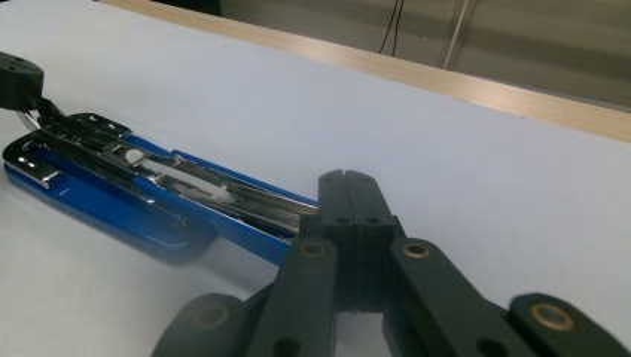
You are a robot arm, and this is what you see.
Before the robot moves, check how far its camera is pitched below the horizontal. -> 44°
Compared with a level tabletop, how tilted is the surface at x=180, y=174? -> 4°
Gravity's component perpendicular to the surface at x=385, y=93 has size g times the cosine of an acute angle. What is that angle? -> 0°
